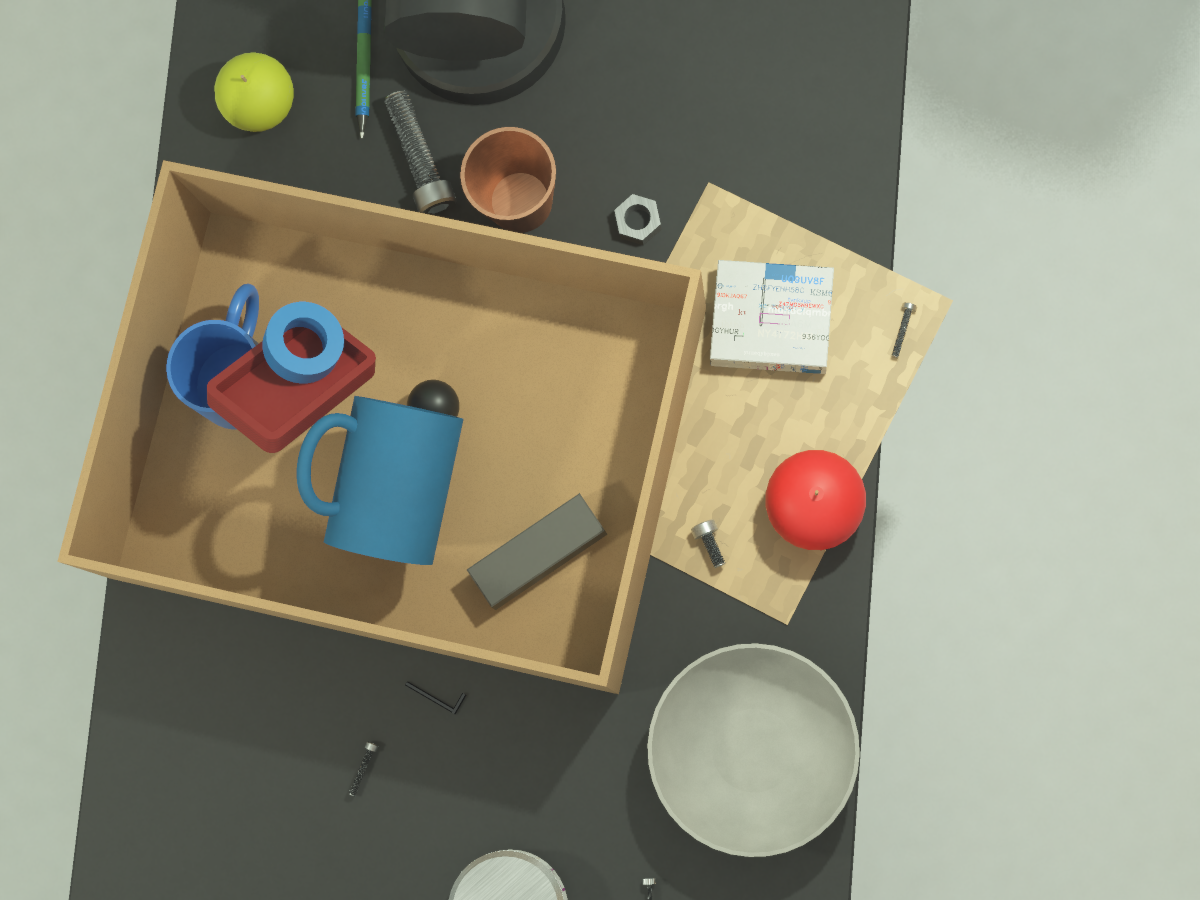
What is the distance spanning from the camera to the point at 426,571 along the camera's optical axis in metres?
1.629

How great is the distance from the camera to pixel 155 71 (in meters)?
2.367

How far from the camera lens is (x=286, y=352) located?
155.3 cm

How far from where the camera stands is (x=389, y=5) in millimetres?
1547

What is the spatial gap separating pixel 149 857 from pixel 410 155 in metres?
0.566

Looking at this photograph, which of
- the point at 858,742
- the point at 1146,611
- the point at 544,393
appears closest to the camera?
the point at 858,742

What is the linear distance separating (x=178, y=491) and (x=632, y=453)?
349 millimetres

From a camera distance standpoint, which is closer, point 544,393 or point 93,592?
point 544,393

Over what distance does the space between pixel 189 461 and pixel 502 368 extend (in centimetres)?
25.0

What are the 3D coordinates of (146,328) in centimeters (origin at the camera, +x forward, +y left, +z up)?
(159.5, 33.4, 9.0)

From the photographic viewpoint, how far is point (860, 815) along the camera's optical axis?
2.183m

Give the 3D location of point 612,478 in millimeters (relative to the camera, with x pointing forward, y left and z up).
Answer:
(1628, -9, -21)

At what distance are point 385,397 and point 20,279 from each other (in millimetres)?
844

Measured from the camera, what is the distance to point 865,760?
2.191 metres

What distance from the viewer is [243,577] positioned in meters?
1.639

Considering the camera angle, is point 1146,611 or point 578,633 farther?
point 1146,611

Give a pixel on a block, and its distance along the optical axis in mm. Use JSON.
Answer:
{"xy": [536, 552], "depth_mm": 1597}

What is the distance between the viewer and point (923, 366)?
7.378 ft
